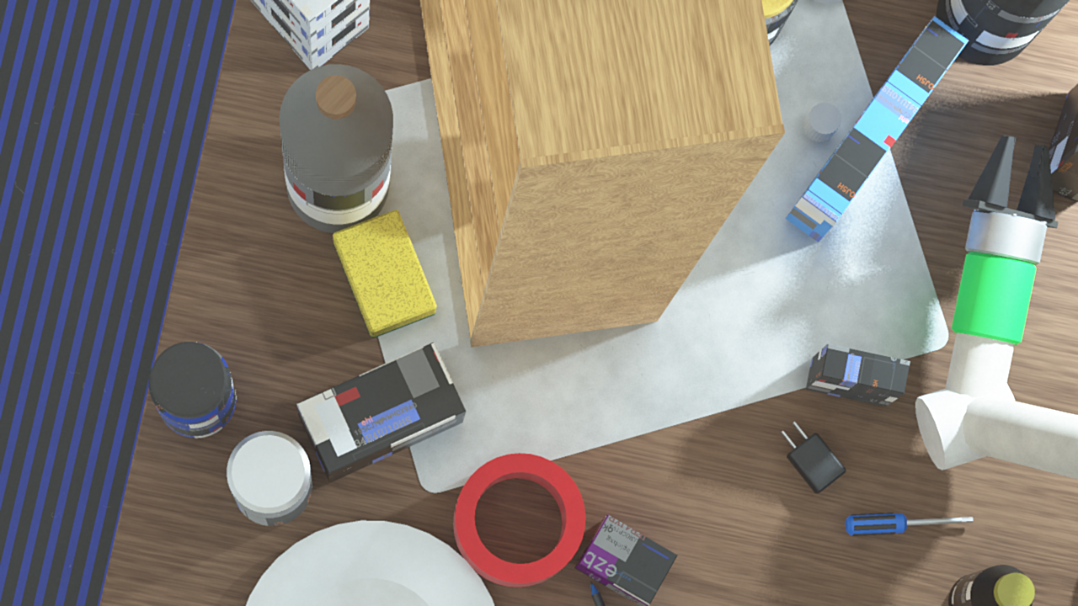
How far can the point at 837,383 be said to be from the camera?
2.287 m

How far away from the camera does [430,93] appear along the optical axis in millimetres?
2371

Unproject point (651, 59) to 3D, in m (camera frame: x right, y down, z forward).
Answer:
(0.068, -0.147, 1.662)

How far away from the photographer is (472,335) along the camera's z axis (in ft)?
7.515

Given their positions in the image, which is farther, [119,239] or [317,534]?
[119,239]

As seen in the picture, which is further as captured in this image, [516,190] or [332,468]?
[332,468]

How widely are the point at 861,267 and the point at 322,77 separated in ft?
1.771

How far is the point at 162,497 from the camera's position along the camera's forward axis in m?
2.298

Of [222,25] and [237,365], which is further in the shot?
[222,25]

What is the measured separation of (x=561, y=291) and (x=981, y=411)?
1.223ft

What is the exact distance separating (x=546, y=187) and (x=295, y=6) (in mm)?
565

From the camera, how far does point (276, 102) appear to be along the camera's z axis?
2.361 meters

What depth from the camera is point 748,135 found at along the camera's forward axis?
5.436 feet

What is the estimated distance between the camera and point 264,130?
2.356m

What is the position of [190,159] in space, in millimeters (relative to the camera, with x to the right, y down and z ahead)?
(-418, -172, 3300)

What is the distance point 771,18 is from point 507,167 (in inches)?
18.69

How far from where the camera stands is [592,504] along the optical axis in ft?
7.615

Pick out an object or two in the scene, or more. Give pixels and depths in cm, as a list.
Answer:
- sponge (384, 273): 230.6 cm
- charger (814, 461): 232.0 cm
